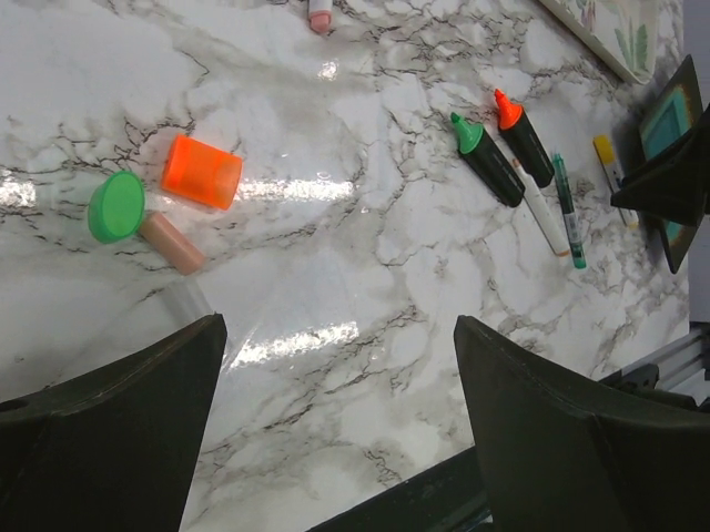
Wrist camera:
Question: Tell me how far into the scene the orange translucent cap at 201,172 sits, measured from the camera. I need it in inches.
Answer: 7.7 inches.

Question: I'm wondering whether the orange translucent cap at 201,172 is less wide than 2 inches. (Y/N)
Answer: Y.

Question: Checking: how far is the leaf-patterned tray at 619,28 from my camera right now? I need it in inches.
Answer: 18.7 inches.

Question: Estimate the distance between the camera and the thin green pen at 560,174. I need it in inches.
Answer: 15.8 inches.

